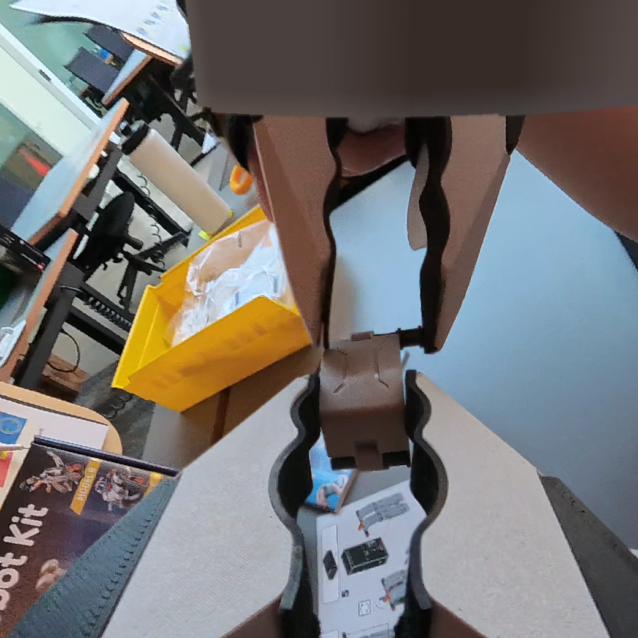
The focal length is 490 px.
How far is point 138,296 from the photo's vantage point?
11.892 feet

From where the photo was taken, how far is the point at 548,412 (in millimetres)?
370

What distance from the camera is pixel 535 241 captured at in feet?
1.652

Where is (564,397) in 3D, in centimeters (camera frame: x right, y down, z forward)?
(19.4, 6.4, 37.0)

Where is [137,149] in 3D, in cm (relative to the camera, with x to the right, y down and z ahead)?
(-30.5, -27.0, 96.6)

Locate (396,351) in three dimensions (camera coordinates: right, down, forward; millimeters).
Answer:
(24, 11, 150)

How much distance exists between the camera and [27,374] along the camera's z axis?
1.889 metres

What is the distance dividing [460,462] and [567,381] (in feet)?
1.093

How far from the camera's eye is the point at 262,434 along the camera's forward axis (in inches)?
4.17

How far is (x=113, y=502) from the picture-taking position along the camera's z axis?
0.383 m

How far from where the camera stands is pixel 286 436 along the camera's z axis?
105mm

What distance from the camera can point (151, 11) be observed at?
1436 millimetres

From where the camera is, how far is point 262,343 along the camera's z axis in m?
0.638

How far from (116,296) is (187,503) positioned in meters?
3.716

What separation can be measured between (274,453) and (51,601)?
0.147 ft
